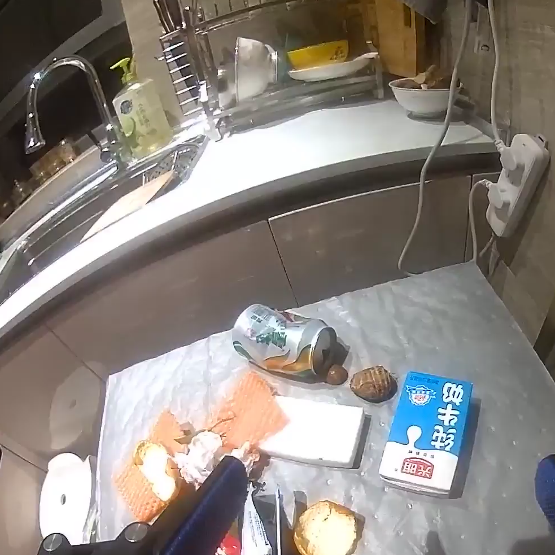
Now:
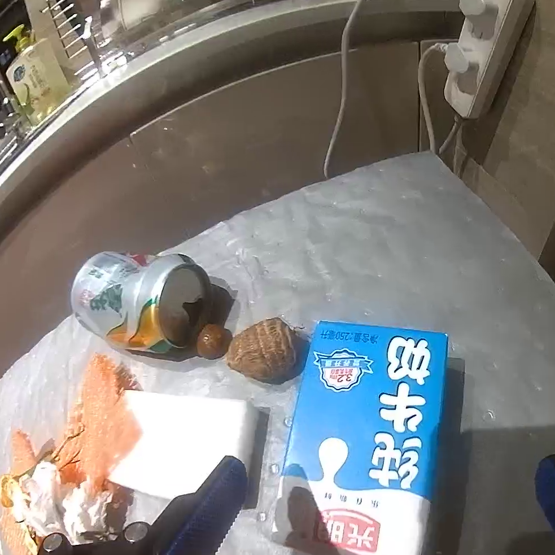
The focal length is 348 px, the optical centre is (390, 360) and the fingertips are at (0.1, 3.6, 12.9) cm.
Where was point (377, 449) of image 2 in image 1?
[435, 432]
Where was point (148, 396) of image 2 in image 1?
[293, 400]
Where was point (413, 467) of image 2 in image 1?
[451, 441]
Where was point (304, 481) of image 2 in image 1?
[399, 444]
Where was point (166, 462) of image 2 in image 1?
[308, 438]
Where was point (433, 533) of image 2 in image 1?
[458, 475]
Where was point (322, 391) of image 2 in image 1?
[410, 404]
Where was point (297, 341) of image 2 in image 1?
[392, 380]
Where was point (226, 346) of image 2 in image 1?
[345, 378]
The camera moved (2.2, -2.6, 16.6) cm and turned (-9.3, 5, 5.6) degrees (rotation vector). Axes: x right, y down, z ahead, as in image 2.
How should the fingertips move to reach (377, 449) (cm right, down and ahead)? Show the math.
In image 1: (435, 432)
Lens distortion: small
Corrected for the turn = (435, 432) rotated by (9.3, -5, -5.6) degrees = (408, 371)
Parallax in y = 371 - 449 = -78 px
Pixels from centre = 371 - 360 = 11 px
Depth = (focal length * move down - pixels from centre * move ahead) / parallax = (348 * (-2.6) - 11 * 16.6) / (-78) = (-904.8 - 182.6) / (-78) = -1087.4 / (-78) = 13.9 cm
Right of the camera = (x - centre x) * depth / focal length = (377 - 390) * 13.9 / 348 = -0.5 cm
Down from the camera = (y - centre y) * depth / focal length = (449 - 360) * 13.9 / 348 = 3.6 cm
Offset = (right, down, depth) - fingertips = (-0.5, 3.6, 13.9) - (0.1, 3.6, 12.9) = (-0.6, 0.0, 1.0) cm
Between the fingers? maybe
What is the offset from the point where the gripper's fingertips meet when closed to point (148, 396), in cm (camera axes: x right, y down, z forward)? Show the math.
In image 1: (293, 400)
Lens distortion: too large to triangulate
Depth by eye ~ 17.4 cm
Right of the camera ~ -14.7 cm
Down from the camera ~ 2.2 cm
Offset = (right, down, depth) - fingertips = (-14.7, 2.2, 17.4) - (0.1, 3.6, 12.9) = (-14.8, -1.4, 4.5) cm
Between the fingers? no
